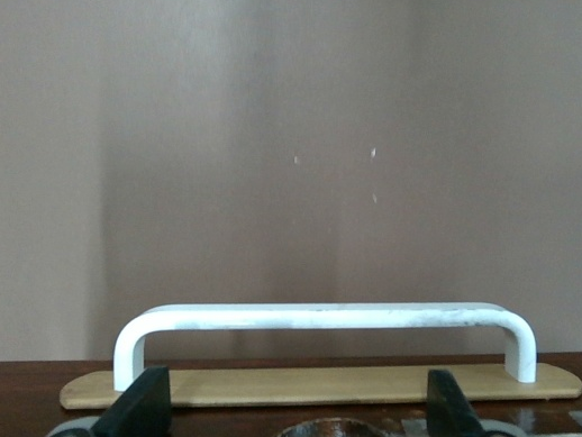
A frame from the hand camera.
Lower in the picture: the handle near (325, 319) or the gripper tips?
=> The gripper tips are lower in the picture.
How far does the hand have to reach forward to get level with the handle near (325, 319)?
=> 2.9 centimeters in the pointing direction.
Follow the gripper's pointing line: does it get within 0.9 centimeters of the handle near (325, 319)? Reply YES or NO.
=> NO
